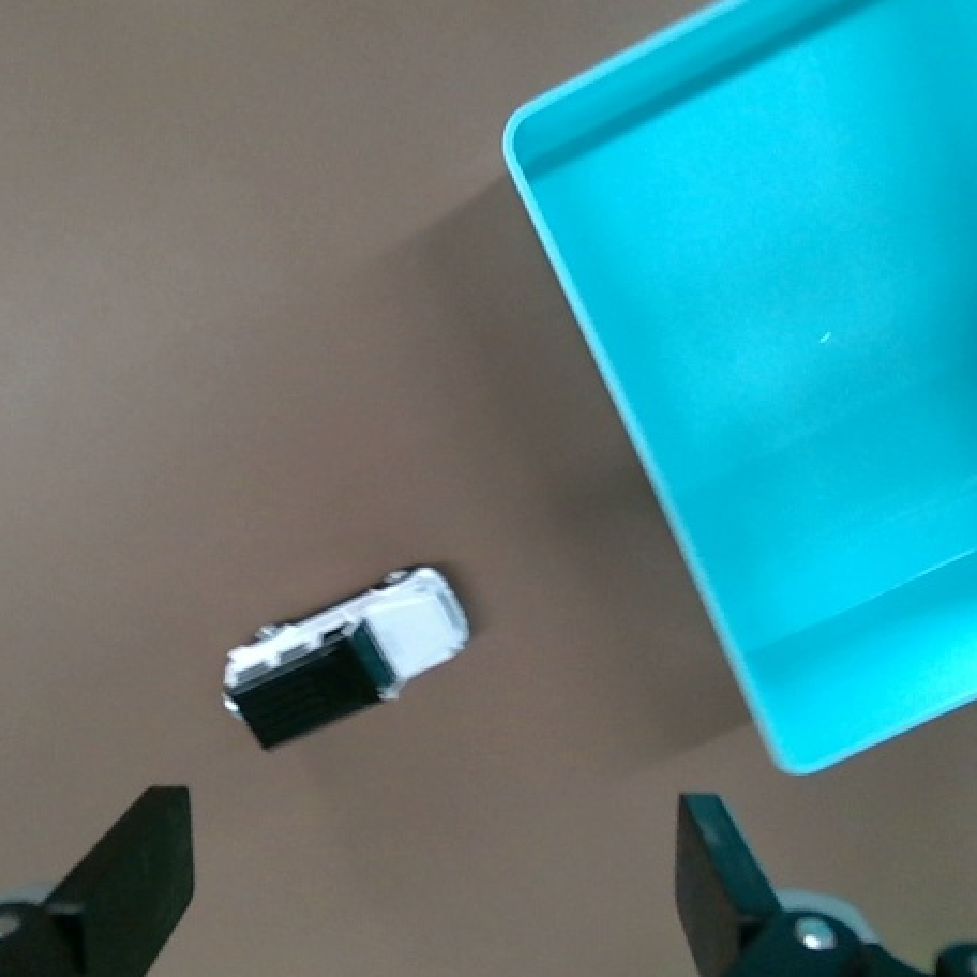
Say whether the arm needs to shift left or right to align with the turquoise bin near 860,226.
Right
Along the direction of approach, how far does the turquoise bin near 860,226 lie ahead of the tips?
About 27.4 centimetres
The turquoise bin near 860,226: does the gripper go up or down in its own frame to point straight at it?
Up
